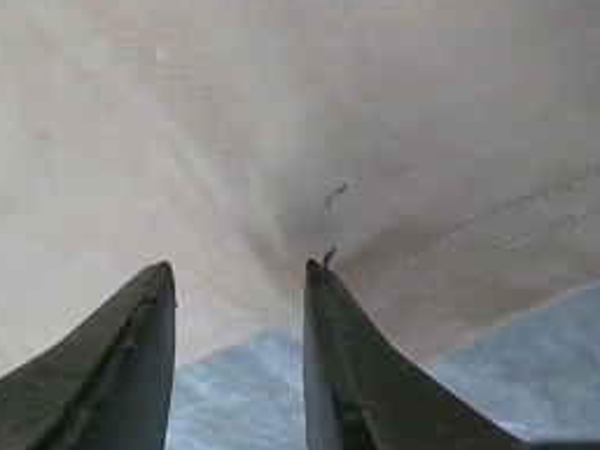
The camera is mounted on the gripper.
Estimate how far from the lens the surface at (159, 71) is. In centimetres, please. Around 16.8 cm.
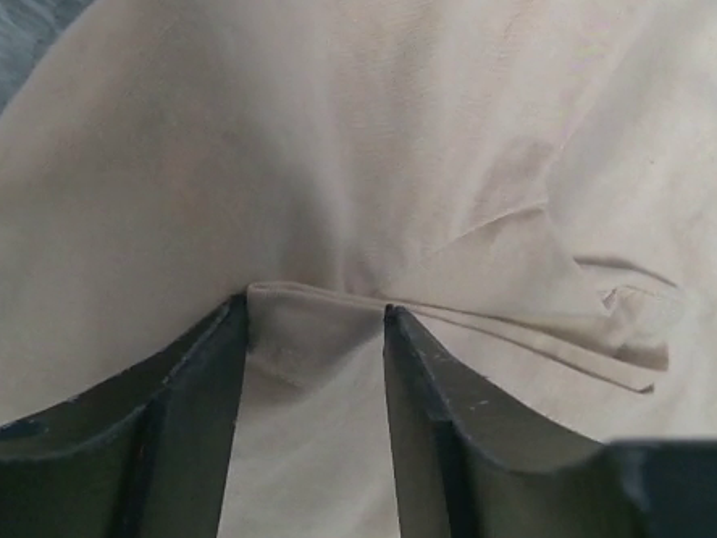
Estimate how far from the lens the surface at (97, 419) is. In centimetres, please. Around 8.0 cm.
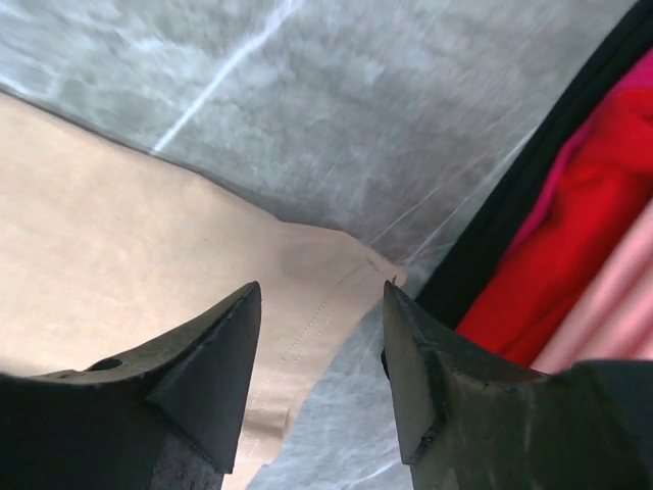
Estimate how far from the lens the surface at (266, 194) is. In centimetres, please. Around 15.5 cm.
